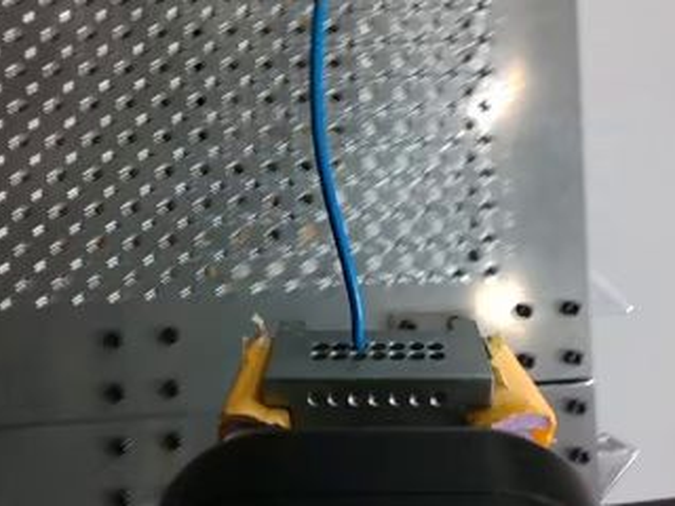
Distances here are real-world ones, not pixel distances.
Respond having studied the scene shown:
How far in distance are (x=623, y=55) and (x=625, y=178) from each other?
0.262 feet

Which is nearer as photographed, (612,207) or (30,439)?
(30,439)

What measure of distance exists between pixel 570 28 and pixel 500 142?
0.273 feet

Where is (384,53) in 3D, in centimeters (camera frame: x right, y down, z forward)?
(2.9, -11.9, 38.4)

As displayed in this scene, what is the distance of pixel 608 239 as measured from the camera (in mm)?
407

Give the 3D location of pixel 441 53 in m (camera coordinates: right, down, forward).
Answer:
(0.063, -0.120, 0.385)

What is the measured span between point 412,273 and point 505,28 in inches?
6.29

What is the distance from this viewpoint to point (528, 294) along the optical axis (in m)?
0.384

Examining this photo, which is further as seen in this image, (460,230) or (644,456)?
(644,456)

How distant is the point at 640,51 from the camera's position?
412 millimetres

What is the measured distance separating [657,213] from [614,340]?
3.47 inches

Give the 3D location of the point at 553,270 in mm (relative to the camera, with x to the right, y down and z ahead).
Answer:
(133, 11, 386)

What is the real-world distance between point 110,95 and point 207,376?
0.561 ft

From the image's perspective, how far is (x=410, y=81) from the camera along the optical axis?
38.4 cm

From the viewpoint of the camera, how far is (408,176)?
38.3 centimetres

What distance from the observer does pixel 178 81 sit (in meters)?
0.379

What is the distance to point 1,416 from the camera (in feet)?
1.205

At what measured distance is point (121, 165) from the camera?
37.5cm

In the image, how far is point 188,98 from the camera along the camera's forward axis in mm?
378

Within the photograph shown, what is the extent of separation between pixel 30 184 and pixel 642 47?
387 mm
